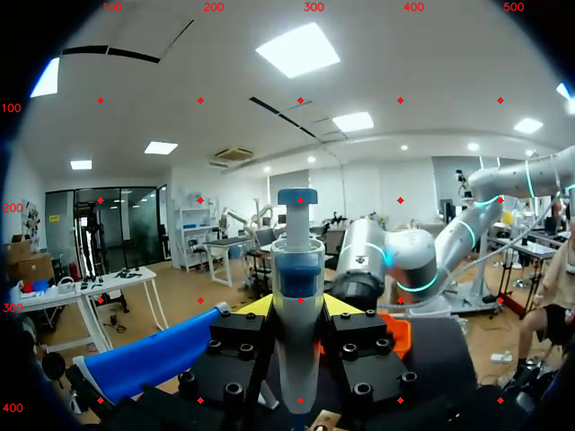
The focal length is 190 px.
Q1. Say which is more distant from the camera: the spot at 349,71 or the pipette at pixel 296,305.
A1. spot at 349,71

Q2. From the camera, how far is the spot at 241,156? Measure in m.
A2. 4.15

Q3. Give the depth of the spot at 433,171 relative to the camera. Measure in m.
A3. 3.98

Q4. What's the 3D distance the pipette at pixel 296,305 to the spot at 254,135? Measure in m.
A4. 3.50

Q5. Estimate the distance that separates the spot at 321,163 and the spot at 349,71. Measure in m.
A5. 3.62

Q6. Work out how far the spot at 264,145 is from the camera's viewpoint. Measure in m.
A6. 3.69

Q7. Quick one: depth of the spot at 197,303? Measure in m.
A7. 2.32

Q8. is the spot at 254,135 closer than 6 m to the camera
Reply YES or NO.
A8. YES

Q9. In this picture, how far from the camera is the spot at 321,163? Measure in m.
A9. 5.08

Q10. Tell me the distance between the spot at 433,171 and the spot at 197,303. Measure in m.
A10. 5.91

